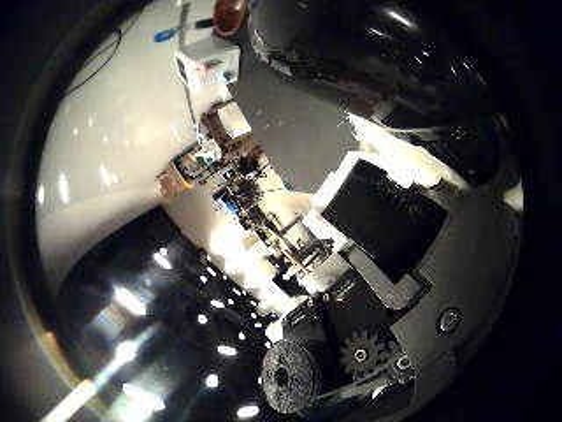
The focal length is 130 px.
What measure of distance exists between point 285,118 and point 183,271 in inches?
212.53

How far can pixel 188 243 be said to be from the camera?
16.688 feet

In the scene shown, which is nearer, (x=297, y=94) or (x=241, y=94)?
(x=297, y=94)

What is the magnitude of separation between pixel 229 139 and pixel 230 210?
413.6cm

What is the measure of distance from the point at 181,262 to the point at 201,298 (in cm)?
144.9

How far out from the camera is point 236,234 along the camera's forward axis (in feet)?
19.151

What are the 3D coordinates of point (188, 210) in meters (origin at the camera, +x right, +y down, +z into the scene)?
(-3.778, 0.090, 4.911)

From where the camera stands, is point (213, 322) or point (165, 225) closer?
point (213, 322)

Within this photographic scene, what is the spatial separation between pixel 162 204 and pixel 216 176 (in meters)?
2.723

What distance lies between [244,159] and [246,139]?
6.753 ft

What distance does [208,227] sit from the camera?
17.641 feet

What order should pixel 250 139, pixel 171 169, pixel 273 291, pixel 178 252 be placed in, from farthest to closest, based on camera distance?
pixel 273 291 > pixel 178 252 > pixel 171 169 > pixel 250 139

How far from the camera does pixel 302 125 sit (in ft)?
1.122

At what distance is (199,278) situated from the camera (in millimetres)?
4231

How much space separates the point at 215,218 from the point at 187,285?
2886 mm

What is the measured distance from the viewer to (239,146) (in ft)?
4.146

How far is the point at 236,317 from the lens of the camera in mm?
4225

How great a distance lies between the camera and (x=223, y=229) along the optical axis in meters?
5.618

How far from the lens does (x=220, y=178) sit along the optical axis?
499.6 cm

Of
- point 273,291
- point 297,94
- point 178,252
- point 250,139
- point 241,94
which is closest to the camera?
point 297,94

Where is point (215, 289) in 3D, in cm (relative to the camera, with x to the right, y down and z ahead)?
(-260.8, 332.1, 457.1)

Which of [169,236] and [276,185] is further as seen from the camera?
[169,236]

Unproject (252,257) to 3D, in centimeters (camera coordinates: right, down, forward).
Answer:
(-127.3, 234.3, 599.0)
